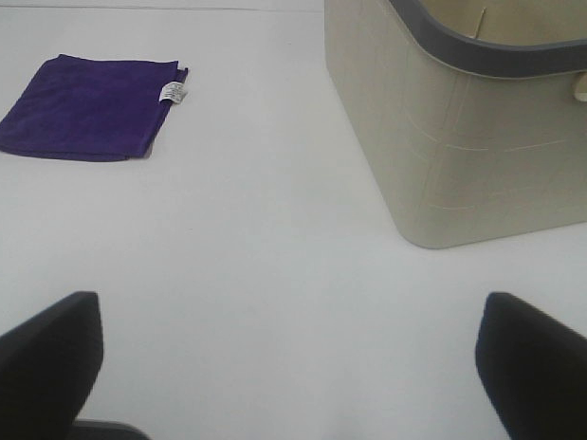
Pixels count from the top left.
Measured from the camera, point (44, 258) is 0.431 m away.
The camera sees point (226, 53) at a depth of 0.627 m.
Checking point (225, 416) against point (415, 304), the farther from the camera turns out to be point (415, 304).
The distance from the camera to point (104, 52) comes out to 0.629 m.
The depth of point (376, 341) is 0.381 m.
